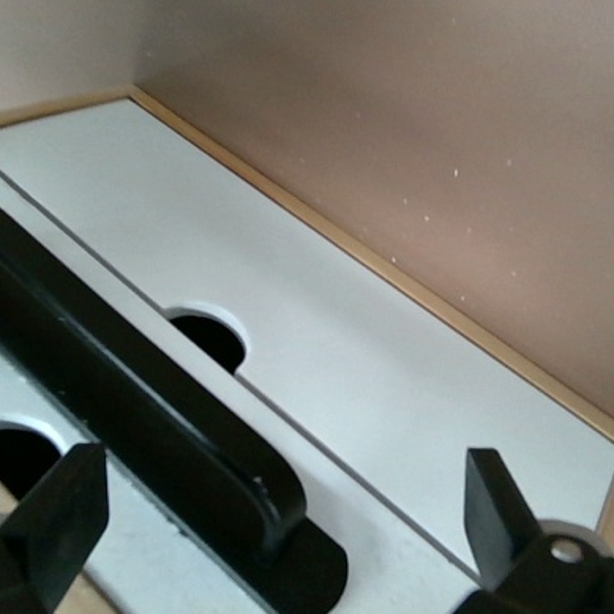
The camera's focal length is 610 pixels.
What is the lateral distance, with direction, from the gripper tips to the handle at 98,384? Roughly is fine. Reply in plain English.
With respect to the gripper tips, the lateral displacement of the handle at 98,384 is 7 centimeters left.
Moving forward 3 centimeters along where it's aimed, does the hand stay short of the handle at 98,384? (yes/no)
Yes
